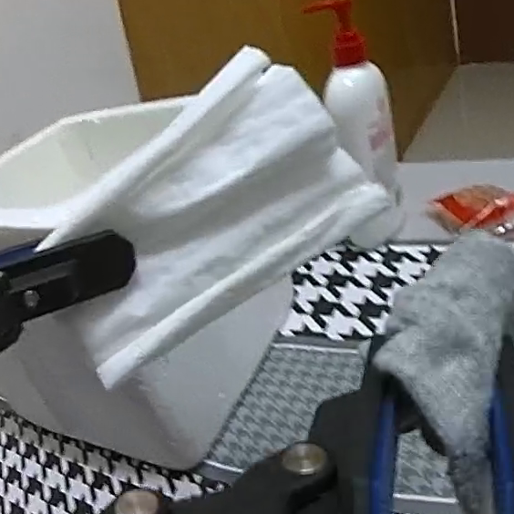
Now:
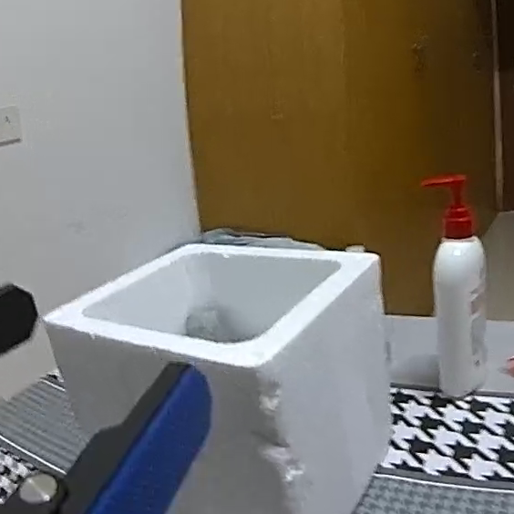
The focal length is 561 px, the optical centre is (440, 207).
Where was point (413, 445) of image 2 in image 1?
[317, 307]
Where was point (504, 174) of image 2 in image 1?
[459, 27]
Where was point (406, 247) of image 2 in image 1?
hidden
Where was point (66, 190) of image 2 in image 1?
[1, 103]
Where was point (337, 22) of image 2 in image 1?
out of view
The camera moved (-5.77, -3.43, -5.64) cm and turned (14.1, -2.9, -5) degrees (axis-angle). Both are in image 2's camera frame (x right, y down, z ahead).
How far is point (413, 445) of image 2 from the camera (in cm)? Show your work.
Same point in image 1: (317, 307)
Lens distortion: too large to triangulate
Depth by eye: about 42.8 cm
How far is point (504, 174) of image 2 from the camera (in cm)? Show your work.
Same point in image 1: (459, 27)
Lens distortion: too large to triangulate
Depth by eye: about 407.0 cm
